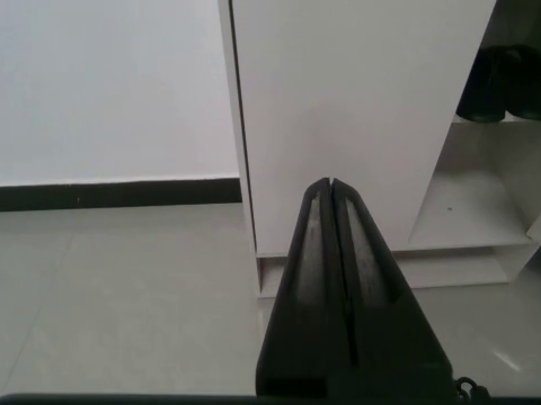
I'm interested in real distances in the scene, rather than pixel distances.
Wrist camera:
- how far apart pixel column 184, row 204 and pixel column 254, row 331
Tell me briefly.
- It's about 352 millimetres.
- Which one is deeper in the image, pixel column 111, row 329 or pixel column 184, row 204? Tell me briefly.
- Pixel column 184, row 204, by depth.
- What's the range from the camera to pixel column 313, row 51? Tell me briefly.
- About 362 millimetres.
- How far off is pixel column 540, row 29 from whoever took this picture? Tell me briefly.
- Roughly 580 millimetres from the viewpoint.
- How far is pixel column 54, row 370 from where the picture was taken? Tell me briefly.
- Looks like 643 millimetres.
